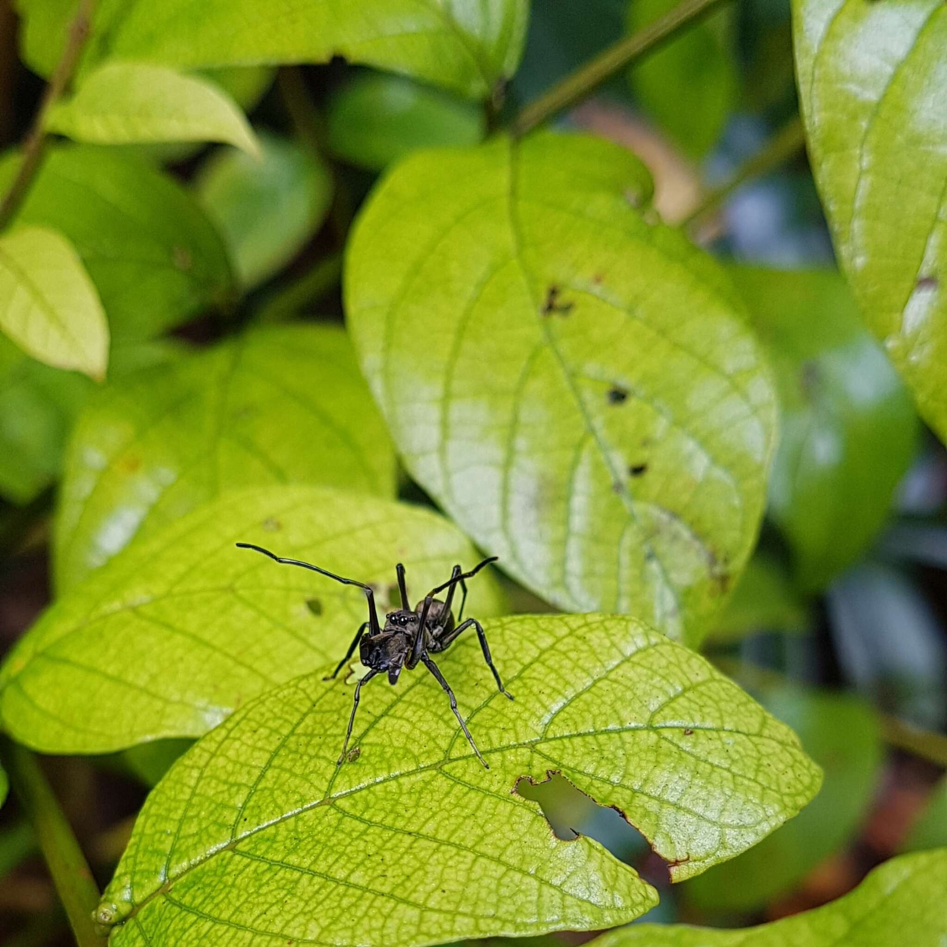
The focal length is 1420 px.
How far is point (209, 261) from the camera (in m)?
0.122
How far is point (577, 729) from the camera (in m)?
0.082
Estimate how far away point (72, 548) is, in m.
0.109
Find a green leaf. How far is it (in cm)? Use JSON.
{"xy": [564, 376], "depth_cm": 9.8}
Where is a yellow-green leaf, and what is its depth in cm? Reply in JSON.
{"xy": [451, 808], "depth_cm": 8.0}
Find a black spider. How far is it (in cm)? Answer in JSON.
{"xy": [405, 636], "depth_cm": 9.6}
